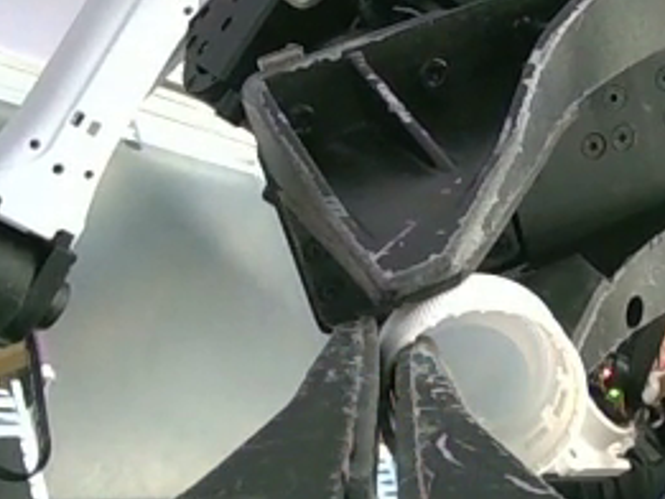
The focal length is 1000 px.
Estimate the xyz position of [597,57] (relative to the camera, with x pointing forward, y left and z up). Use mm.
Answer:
(208, -57, 41)

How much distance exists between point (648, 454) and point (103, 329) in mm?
750

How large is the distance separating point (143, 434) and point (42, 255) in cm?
22.3

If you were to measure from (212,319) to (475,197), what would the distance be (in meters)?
0.742

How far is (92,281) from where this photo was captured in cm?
80.9

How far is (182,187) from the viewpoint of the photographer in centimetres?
97.6

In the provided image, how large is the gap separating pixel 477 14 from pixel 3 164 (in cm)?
39.7

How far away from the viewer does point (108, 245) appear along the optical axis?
846 mm

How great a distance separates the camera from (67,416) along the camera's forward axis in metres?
0.711

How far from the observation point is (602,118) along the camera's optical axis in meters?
0.236

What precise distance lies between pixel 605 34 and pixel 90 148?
16.02 inches

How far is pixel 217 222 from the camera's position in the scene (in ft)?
3.221

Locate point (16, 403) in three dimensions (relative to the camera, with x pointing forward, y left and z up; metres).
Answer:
(0.688, 0.212, -0.104)

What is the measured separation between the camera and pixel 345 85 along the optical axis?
209mm

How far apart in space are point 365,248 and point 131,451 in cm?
61.3

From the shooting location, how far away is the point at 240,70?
0.341m

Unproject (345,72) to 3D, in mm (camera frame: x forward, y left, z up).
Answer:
(208, -3, 37)

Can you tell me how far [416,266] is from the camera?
0.479 feet
